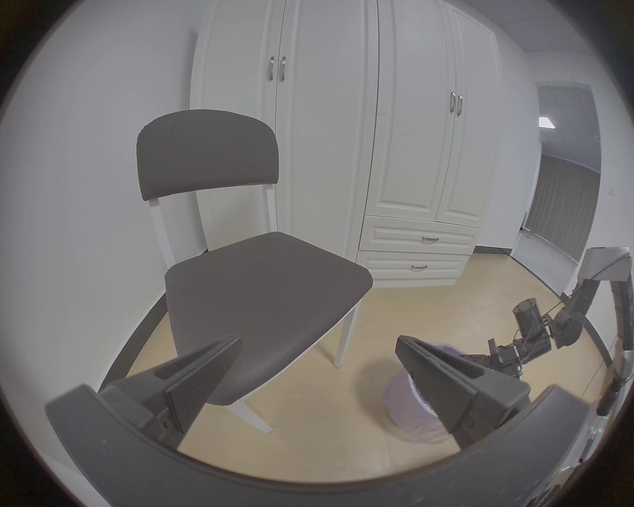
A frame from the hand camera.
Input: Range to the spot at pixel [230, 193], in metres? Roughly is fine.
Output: 0.69
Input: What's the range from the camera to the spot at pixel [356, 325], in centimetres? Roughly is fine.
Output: 76
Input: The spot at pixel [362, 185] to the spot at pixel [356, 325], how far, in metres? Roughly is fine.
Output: 0.64
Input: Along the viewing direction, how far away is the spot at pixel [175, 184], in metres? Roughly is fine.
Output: 0.30
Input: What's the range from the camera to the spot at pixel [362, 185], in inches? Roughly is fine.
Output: 27
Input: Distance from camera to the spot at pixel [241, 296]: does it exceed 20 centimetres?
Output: yes
